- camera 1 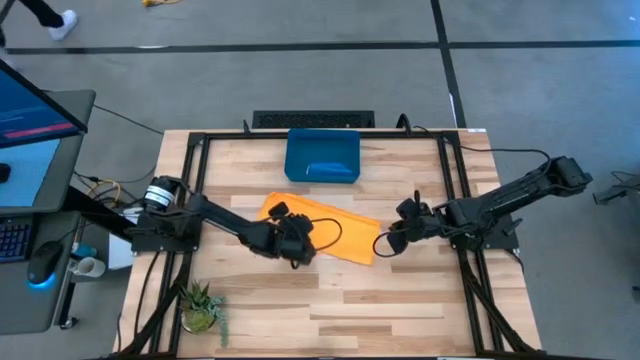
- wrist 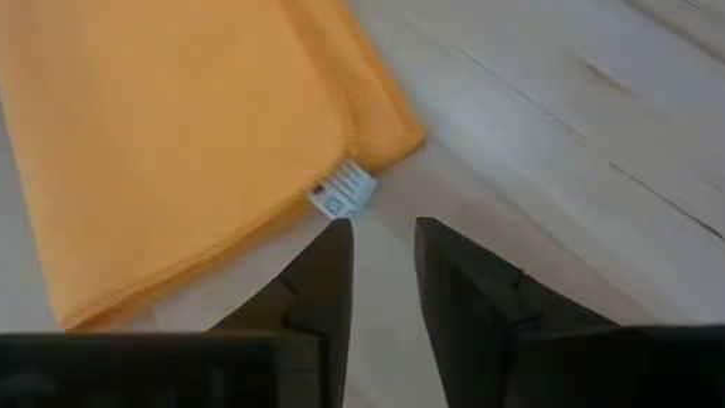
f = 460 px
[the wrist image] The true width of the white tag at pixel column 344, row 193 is 2 centimetres.
